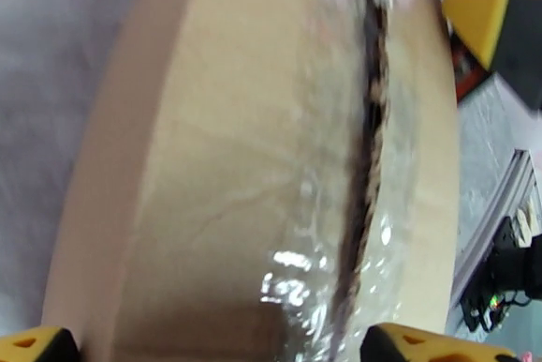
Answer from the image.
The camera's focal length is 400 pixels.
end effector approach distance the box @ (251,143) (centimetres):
3
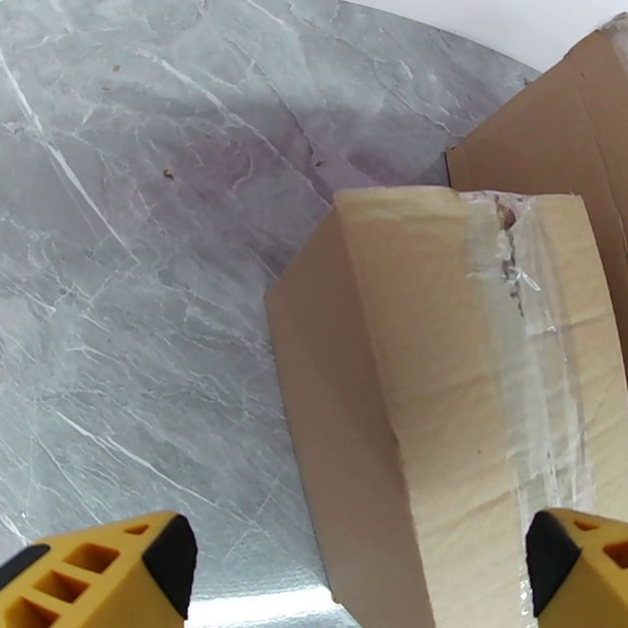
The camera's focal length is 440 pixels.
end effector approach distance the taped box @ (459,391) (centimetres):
6
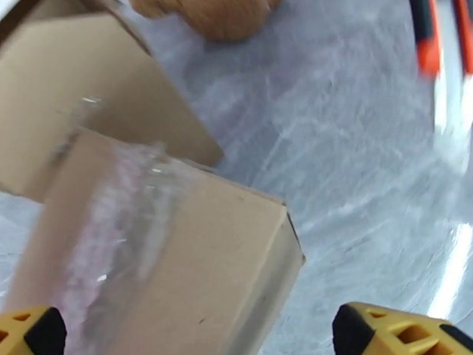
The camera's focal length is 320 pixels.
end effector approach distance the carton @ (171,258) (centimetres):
4
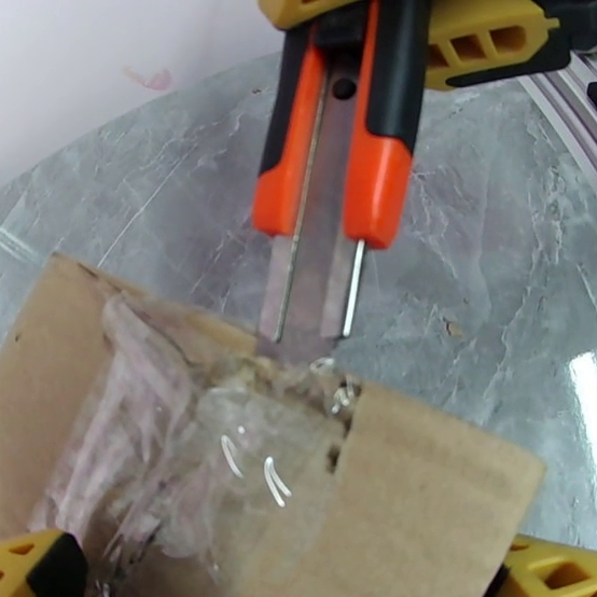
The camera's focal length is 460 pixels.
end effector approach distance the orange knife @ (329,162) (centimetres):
4
